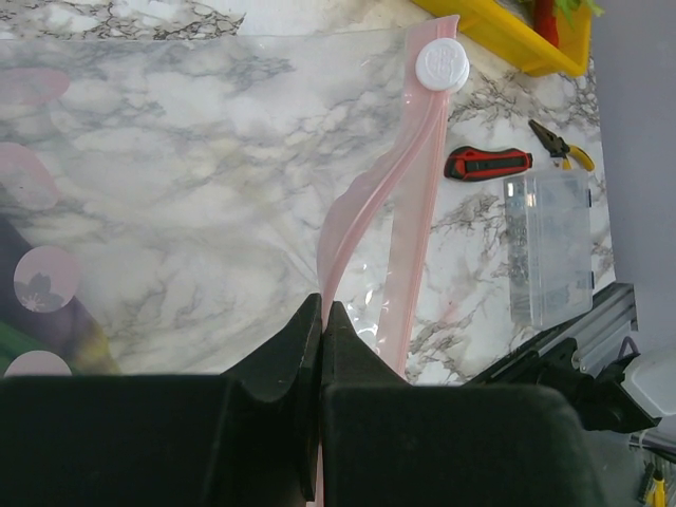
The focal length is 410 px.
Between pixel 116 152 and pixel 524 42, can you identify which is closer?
pixel 116 152

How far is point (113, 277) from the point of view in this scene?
290mm

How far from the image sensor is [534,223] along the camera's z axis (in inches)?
20.33

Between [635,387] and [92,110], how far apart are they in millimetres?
591

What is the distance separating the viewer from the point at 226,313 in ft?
1.107

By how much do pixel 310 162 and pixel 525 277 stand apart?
0.329 meters

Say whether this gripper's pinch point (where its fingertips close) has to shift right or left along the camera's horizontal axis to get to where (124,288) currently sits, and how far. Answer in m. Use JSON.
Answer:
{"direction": "left", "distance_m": 0.149}

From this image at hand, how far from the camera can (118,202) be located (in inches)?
11.44

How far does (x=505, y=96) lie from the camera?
1.739 ft

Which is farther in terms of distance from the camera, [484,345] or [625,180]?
[625,180]

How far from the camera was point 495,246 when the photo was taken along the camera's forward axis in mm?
530

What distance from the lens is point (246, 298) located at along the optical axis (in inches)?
13.63

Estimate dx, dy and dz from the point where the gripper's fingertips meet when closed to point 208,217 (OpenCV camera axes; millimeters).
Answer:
(-98, -52, 177)

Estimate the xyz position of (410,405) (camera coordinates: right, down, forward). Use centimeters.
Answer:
(0.6, 1.2, 3.3)

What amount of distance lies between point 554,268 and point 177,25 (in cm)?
49.9

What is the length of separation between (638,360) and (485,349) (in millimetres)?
175

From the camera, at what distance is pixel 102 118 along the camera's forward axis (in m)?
0.283

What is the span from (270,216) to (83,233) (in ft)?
0.458

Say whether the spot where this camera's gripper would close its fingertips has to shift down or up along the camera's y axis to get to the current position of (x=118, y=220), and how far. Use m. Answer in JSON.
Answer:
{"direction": "up", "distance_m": 0.046}

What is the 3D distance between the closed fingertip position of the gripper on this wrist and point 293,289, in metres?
0.224

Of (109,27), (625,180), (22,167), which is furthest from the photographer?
(625,180)

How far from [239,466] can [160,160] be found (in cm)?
30.5

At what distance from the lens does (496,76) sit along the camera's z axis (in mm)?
519

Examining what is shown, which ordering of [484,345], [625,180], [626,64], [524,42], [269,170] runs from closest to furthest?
1. [269,170]
2. [524,42]
3. [484,345]
4. [626,64]
5. [625,180]

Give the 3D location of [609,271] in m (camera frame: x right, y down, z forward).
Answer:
(0.469, 0.023, 0.714)

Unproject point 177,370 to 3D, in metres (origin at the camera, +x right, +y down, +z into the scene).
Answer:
(-0.126, 0.086, 0.317)
